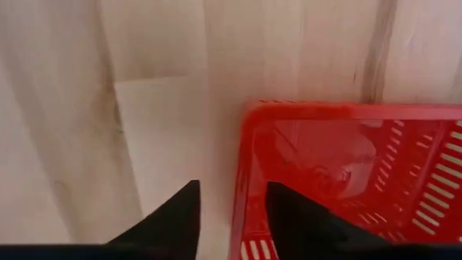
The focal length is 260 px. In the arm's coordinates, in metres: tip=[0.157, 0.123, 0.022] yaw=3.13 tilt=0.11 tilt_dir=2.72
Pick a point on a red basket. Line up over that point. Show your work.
Red basket: at (372, 159)
Spot straight below the gripper: (224, 147)
Gap right in the image ≈ 0.084 m
Gap up in the image ≈ -0.005 m
Image right, in the arm's axes = (cos(yaw), sin(yaw)) = (cos(3.13), sin(3.13)) = (-1.000, 0.012)
Image up, in the arm's axes = (-sin(yaw), cos(yaw)) = (-0.012, -1.000)
Move = gap right · image right + gap up · image up = 0.084 · (-1.000, 0.012) + (-0.005) · (-0.012, -1.000) = (-0.084, 0.006) m
New position = tip + move = (0.157, 0.123) + (-0.084, 0.006) = (0.073, 0.129) m
Length of the move = √((-0.084)² + 0.006²) = 0.084 m
Lined up to begin with (within 0.02 m)? 0.084 ≥ 0.02, so no
